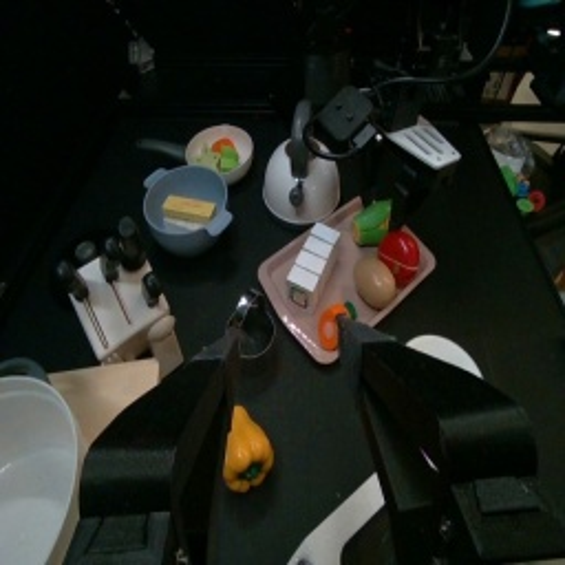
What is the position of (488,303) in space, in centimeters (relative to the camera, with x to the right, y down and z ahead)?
(15.9, 1.1, 26.7)

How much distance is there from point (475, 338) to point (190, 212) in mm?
223

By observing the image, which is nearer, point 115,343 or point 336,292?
point 115,343

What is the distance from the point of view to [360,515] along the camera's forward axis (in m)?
0.193

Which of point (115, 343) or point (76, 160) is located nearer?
point (115, 343)

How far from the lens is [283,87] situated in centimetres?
38.3

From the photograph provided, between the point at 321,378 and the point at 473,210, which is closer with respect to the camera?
the point at 321,378

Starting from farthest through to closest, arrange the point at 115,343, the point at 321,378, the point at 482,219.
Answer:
the point at 482,219, the point at 321,378, the point at 115,343

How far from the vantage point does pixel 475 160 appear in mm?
355

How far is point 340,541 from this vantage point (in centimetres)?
18.6

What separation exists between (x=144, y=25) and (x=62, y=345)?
32.8 centimetres

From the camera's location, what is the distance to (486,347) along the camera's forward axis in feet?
0.813

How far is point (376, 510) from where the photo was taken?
19.4cm

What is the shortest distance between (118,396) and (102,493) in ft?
0.329

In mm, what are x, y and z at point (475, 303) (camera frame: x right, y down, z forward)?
(149, 11, 267)

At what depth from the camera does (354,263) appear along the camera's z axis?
28.4 centimetres

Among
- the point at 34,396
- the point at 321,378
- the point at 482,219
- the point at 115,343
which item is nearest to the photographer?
the point at 34,396

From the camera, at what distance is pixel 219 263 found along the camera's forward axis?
0.283m

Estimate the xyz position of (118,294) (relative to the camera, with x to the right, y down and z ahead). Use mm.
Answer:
(-90, 4, 188)

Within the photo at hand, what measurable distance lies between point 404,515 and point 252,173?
276 millimetres

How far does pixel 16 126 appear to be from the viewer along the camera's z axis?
0.277 m

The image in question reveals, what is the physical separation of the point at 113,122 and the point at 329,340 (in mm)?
313
